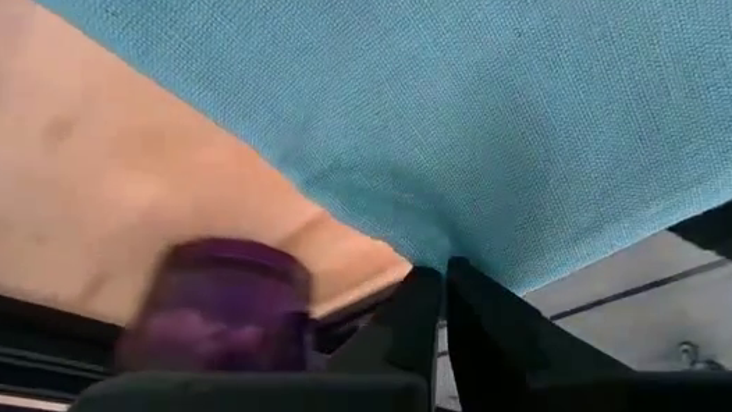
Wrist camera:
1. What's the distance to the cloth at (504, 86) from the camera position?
Approx. 4.1 in.
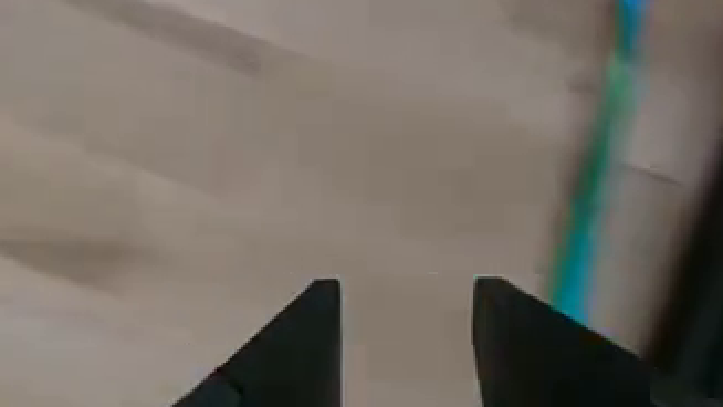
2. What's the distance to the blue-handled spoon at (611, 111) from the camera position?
Approx. 7.6 in.
